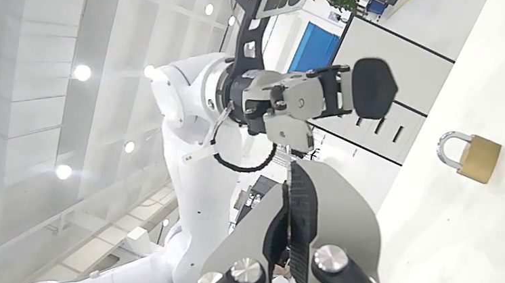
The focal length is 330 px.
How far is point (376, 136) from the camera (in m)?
2.073
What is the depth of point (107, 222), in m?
5.177
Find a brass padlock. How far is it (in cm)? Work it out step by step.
Location: (480, 155)
Endpoints: (459, 173), (474, 135)
Apparent span = √((474 − 459)² + (173 − 135)²) = 41 px
Real span ≈ 4.3 cm
Depth = focal length × real span / apparent span = 330 × 4.3 / 41 = 34.6 cm
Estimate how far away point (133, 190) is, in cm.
557.9
